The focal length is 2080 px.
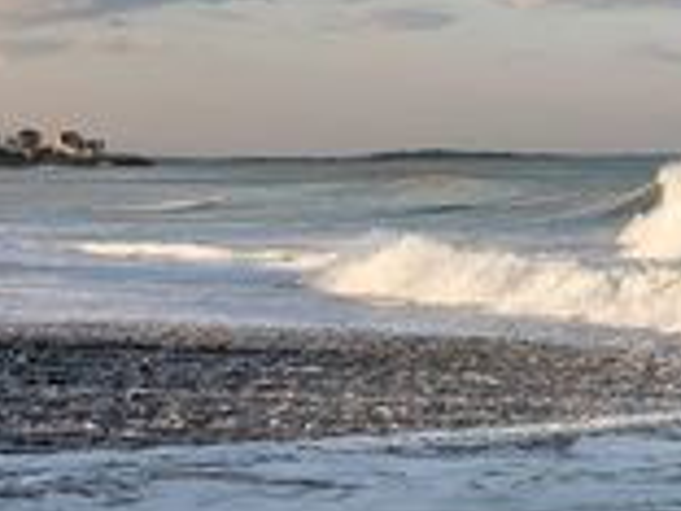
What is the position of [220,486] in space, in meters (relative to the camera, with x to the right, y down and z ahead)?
(-0.55, 1.09, 10.01)

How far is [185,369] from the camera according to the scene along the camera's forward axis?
53.0 ft

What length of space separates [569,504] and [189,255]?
90.5ft

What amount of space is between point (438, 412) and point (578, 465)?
281cm

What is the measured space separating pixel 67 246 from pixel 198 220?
14.8 meters

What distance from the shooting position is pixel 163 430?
12.5m

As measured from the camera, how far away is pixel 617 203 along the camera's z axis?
5411 centimetres

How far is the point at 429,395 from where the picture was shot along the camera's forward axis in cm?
1448

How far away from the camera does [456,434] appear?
1212 centimetres

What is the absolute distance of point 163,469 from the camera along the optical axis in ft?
34.9

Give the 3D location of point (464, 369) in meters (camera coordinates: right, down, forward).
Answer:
(0.97, 0.89, 16.45)

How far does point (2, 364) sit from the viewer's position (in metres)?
16.4

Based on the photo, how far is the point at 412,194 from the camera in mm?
70691

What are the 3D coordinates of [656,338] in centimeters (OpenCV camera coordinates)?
(302, 80, 1986)

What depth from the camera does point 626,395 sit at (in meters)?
14.5

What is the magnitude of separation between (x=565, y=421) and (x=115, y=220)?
145 ft

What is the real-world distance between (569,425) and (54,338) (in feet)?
24.0
